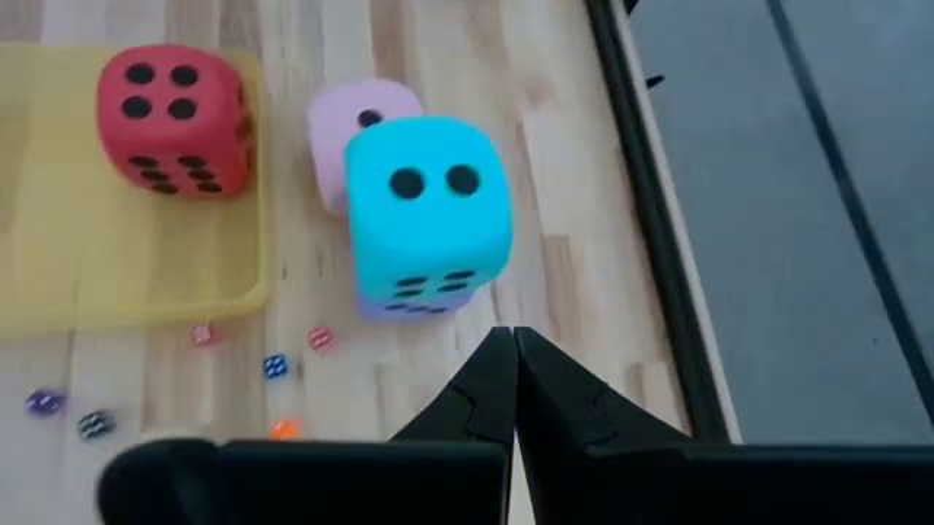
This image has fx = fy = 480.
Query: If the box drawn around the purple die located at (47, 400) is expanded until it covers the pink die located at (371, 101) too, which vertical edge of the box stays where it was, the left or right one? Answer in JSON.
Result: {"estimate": "left"}
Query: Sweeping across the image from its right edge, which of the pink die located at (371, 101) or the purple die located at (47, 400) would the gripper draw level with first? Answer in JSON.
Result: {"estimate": "the pink die"}
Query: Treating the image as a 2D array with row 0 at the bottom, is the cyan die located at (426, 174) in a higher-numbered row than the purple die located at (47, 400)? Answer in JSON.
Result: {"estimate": "yes"}
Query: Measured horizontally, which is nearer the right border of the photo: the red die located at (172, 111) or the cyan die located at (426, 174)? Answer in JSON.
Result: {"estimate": "the cyan die"}
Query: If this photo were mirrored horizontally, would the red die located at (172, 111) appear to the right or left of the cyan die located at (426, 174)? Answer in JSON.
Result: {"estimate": "right"}
